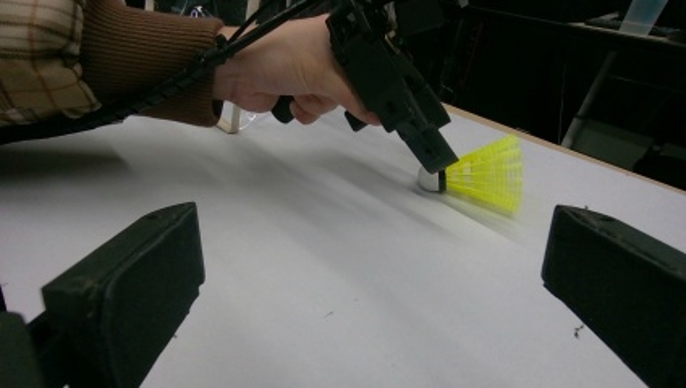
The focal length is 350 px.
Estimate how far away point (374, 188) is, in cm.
30.5
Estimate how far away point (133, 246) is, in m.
0.06
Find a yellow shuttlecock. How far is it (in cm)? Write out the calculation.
Location: (482, 178)
Opposite edges: (419, 174), (521, 174)
Span in the image = 521 - 419 = 102 px
Real span: about 7.9 cm
Depth = focal length * real span / span in the image = 350 * 7.9 / 102 = 27.1 cm
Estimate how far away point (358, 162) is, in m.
0.34
